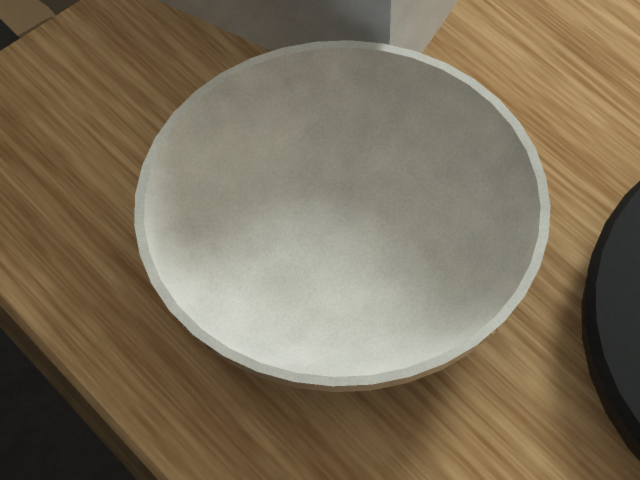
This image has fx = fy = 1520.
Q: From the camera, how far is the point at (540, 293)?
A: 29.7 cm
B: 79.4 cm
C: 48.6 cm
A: C
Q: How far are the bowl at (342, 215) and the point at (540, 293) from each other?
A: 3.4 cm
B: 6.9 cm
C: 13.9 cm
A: B
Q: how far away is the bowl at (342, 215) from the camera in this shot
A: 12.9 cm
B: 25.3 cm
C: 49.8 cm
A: C
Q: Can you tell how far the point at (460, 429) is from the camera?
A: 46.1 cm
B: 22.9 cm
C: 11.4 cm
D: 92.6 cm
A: A
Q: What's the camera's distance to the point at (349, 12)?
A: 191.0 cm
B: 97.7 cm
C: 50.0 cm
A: C
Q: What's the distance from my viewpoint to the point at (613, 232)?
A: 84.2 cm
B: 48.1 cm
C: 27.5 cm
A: B
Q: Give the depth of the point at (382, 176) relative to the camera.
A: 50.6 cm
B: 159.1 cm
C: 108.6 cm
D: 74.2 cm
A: A
